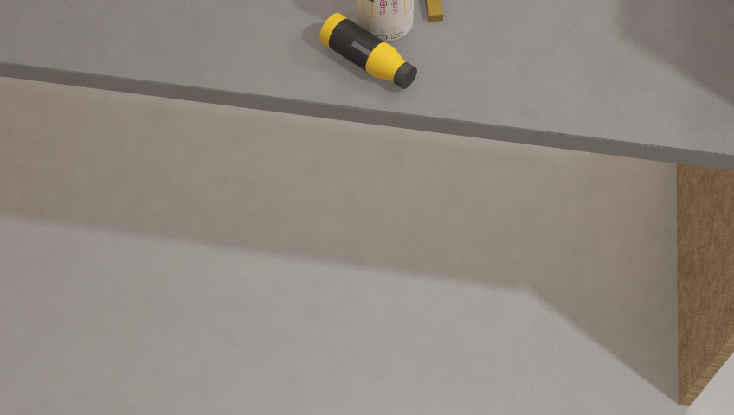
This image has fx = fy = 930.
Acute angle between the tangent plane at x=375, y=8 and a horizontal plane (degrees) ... 90
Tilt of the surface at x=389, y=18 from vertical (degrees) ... 0
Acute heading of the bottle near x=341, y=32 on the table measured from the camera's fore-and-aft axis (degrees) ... 48
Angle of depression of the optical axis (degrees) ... 58
